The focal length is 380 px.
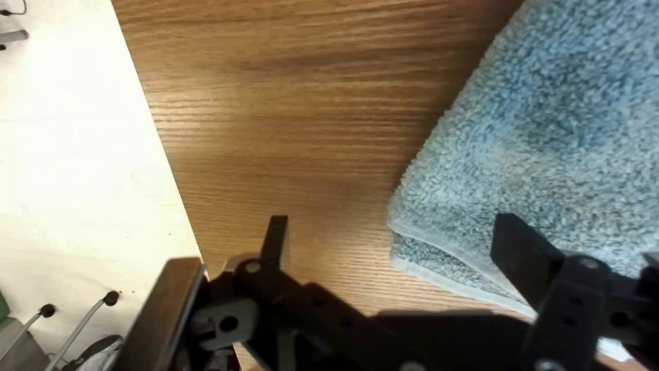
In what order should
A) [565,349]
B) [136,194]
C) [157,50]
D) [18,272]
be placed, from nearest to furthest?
[565,349] → [157,50] → [136,194] → [18,272]

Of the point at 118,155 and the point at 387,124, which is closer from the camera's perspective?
the point at 387,124

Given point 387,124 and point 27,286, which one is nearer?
point 387,124

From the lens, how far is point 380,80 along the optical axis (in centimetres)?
17.3

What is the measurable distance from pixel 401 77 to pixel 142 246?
1.56 meters

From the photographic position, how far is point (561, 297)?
91mm

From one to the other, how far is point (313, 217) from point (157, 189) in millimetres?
1236

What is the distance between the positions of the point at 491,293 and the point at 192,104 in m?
0.19

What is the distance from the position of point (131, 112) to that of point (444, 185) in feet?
3.98

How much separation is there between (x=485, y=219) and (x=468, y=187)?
19 mm

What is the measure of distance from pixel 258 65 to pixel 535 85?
4.85 inches

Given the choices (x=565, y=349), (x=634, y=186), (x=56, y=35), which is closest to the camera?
(x=565, y=349)

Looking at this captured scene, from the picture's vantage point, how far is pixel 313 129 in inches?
7.67

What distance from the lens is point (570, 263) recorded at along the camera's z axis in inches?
4.33

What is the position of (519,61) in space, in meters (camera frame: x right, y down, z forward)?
(0.072, -0.048, 0.143)

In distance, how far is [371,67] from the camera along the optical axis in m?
0.17

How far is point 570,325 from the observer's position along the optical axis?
8.1 cm

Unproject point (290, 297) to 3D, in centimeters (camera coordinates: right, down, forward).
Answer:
(-1.0, 2.8, 9.5)

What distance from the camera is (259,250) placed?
0.25 m

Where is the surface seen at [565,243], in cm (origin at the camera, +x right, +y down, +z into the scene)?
(10.8, 2.6, 17.3)

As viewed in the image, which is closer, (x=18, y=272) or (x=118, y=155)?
(x=118, y=155)

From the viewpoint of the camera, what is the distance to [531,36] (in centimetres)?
13.9

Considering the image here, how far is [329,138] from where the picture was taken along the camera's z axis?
195 mm
